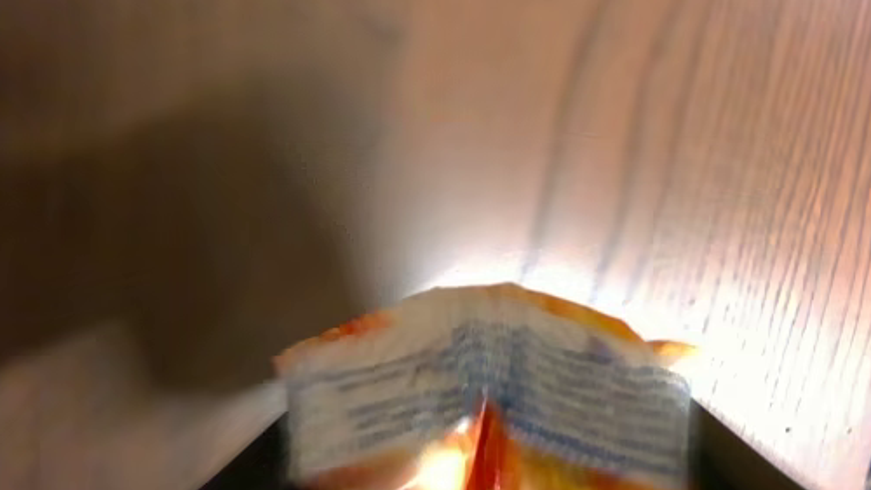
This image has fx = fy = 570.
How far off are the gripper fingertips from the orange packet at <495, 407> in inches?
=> 1.1 inches
